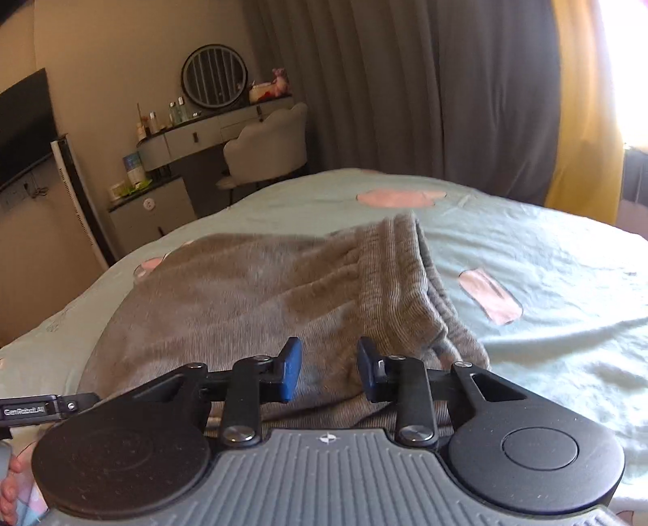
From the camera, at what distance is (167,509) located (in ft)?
0.109

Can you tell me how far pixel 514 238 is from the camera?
34.5 centimetres

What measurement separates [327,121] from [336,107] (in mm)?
118

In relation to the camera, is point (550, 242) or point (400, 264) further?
point (550, 242)

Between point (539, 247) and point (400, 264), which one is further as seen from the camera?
point (539, 247)

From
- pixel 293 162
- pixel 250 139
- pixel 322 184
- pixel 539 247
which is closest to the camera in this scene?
pixel 539 247

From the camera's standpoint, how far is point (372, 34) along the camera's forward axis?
1.017 m

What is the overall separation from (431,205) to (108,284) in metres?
0.596

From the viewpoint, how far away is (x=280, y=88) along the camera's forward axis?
160.6 cm

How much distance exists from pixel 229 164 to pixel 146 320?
1.262 meters

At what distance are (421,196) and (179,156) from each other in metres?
1.274

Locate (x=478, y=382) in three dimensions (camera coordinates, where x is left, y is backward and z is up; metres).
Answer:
(-0.046, -0.081, -0.033)

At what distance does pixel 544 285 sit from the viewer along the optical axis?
0.852 ft

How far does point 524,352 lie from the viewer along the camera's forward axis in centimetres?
19.9

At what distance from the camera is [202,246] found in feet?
1.150

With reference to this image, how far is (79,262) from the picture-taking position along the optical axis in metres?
1.361

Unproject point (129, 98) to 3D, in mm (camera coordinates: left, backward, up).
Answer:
(1137, -1250, 1017)

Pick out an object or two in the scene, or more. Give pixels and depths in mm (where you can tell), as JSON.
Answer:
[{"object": "pants", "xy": [251, 291], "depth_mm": 270}, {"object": "yellow curtain", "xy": [583, 101]}, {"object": "padded chair", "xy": [267, 146], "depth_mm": 1322}, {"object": "round mirror", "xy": [215, 81]}]
